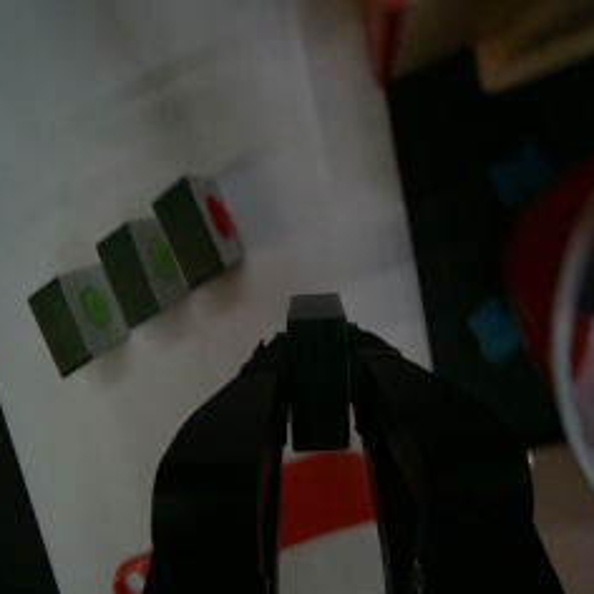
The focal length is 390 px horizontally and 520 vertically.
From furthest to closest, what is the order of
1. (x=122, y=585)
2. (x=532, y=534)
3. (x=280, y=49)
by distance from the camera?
(x=122, y=585)
(x=280, y=49)
(x=532, y=534)

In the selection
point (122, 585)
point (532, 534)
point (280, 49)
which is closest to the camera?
point (532, 534)

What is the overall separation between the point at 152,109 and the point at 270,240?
9.0cm

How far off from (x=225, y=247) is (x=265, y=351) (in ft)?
0.343

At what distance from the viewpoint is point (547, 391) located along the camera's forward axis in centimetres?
22.5

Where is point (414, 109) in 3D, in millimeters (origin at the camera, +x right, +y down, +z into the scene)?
(64, -77, 216)

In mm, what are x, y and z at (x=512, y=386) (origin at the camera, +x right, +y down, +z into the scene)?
(125, 39, 226)

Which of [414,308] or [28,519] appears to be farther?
[28,519]

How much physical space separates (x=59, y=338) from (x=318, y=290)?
0.509ft

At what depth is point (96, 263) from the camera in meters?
0.254

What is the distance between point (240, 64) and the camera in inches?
8.66

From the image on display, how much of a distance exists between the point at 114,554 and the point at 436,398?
285mm

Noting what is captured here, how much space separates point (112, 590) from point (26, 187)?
224mm

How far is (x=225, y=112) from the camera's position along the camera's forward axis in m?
0.225

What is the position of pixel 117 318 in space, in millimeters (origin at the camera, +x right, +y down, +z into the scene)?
(-118, 11, 257)

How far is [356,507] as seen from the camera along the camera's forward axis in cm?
25.2

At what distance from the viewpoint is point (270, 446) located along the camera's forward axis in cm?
9.3

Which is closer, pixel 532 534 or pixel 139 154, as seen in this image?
pixel 532 534

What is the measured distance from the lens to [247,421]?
86 millimetres

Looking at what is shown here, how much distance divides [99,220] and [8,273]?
0.246 ft

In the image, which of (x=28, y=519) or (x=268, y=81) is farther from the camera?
(x=28, y=519)

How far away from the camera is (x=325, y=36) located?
21.3 centimetres

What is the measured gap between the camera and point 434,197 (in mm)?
221
